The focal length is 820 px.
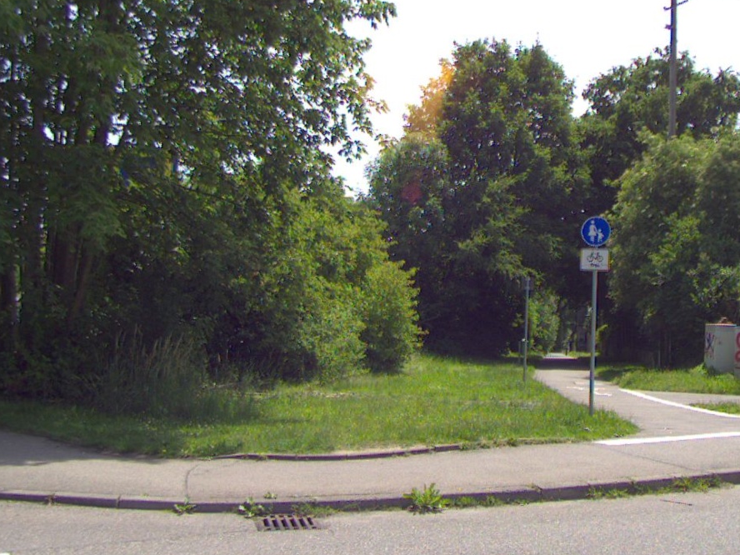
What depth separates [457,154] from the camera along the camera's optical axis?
38000 millimetres

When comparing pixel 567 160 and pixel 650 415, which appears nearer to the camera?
pixel 650 415

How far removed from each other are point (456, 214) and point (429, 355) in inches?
302

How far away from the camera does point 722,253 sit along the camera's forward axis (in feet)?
85.8

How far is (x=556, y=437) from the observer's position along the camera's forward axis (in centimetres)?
956

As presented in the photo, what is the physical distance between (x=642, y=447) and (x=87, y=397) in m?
7.83

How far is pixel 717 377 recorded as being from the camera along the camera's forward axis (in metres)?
19.7

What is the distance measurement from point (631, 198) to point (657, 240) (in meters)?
2.73

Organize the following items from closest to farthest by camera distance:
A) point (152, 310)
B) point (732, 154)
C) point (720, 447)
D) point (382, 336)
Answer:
point (720, 447)
point (152, 310)
point (382, 336)
point (732, 154)

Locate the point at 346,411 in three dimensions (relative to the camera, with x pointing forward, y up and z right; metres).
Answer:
(12.00, -1.89, -0.35)

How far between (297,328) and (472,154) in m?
22.2

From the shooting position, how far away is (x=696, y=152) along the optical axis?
29.1m

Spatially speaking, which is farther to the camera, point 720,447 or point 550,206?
point 550,206

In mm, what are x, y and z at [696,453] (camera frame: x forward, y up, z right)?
(8853, -1847, 3548)

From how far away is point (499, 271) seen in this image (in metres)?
36.7

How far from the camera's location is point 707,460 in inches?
335

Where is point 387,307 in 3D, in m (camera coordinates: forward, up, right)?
(23.62, -0.83, 0.50)

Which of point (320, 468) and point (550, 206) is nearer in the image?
point (320, 468)

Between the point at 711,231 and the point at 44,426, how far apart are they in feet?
74.7

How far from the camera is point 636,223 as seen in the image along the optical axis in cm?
2913

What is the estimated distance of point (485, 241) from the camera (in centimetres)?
3576

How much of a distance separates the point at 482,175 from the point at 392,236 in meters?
4.90

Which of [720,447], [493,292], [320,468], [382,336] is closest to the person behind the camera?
[320,468]
